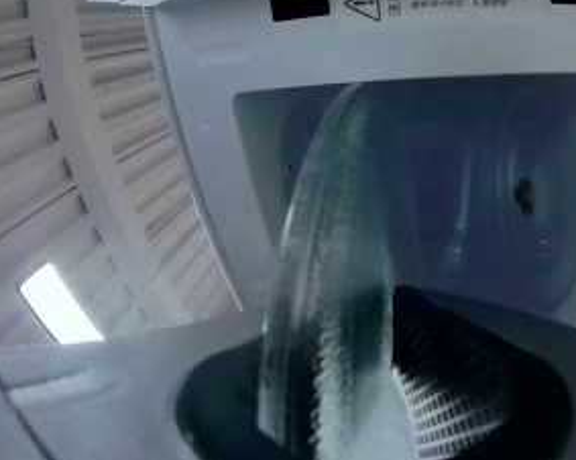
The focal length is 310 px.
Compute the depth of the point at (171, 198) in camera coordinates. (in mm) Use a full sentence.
The range from the camera to the point at (171, 198) is 2634 mm.
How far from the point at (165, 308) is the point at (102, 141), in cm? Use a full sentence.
The point at (102, 141) and the point at (165, 308) are 118.1 cm apart.
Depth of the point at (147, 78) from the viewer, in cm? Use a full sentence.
Measured from the camera, the point at (147, 78) is 219.2 cm away.
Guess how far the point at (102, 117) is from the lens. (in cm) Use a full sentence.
From the viewpoint of this photo, the point at (102, 117) is 192.9 cm away.
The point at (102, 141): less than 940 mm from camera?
nope
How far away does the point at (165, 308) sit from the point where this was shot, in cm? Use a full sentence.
The estimated depth of the point at (165, 308) from the camera is 228.0 cm.
